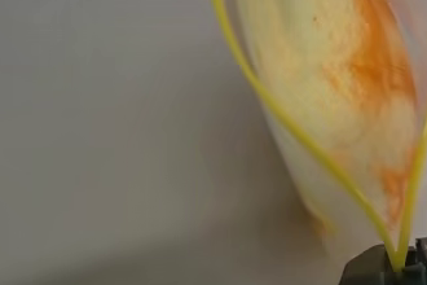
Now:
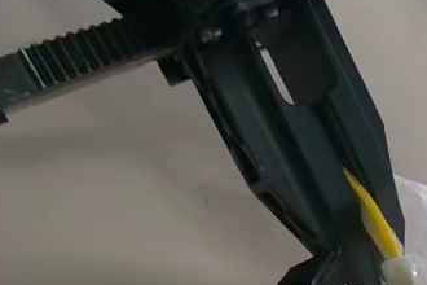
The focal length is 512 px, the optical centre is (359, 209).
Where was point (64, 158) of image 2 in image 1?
out of view
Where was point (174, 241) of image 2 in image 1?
out of view
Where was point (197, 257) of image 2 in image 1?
out of view
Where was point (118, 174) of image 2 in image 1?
out of view
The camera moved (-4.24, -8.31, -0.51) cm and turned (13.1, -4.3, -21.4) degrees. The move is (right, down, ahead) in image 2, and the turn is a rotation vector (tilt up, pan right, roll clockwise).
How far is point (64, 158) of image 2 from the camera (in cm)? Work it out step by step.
Same point in image 1: out of view, so can't triangulate
Depth ~ 14.1 cm
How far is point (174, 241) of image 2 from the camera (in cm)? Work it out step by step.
Same point in image 1: out of view, so can't triangulate
Depth ~ 15.6 cm
